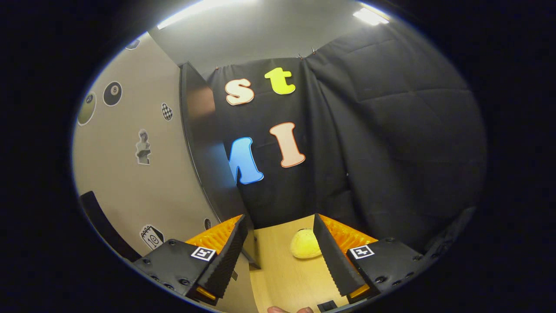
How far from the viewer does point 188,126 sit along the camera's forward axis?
0.28m

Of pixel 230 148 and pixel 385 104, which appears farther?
pixel 230 148

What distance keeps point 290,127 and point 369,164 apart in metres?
0.55

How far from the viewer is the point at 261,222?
85.8 centimetres

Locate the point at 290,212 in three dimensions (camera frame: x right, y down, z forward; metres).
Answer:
(0.082, 0.407, 0.883)

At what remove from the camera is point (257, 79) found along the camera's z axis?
2.818 feet

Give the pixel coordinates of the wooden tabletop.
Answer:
(282, 278)

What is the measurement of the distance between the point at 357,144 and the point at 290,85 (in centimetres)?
67.1

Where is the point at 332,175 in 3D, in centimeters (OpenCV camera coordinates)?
(35.1, 11.8, 86.3)

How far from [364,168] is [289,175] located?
465 mm

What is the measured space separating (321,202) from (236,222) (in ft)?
2.93

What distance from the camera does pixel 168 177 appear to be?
7.50 inches

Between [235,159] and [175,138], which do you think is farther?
[235,159]

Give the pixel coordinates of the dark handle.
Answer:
[102,223]

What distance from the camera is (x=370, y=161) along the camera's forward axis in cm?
65.5

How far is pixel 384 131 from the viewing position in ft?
1.82

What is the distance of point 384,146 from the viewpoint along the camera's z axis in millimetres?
571

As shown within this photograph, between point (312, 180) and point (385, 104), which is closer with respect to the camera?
point (385, 104)

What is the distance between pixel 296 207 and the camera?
2.911ft
